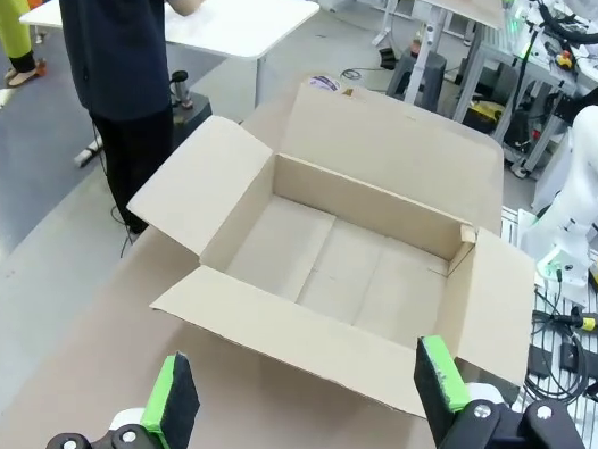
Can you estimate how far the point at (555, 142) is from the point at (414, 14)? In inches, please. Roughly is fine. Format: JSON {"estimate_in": 97}
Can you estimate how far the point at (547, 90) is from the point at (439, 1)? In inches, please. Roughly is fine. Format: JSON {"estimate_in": 45}
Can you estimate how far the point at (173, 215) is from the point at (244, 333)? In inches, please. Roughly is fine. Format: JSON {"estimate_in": 8}
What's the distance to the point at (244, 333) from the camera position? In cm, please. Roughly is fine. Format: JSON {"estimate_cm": 41}
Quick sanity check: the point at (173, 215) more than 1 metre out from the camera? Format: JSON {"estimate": false}
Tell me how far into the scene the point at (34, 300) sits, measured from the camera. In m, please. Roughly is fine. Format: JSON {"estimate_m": 1.43}
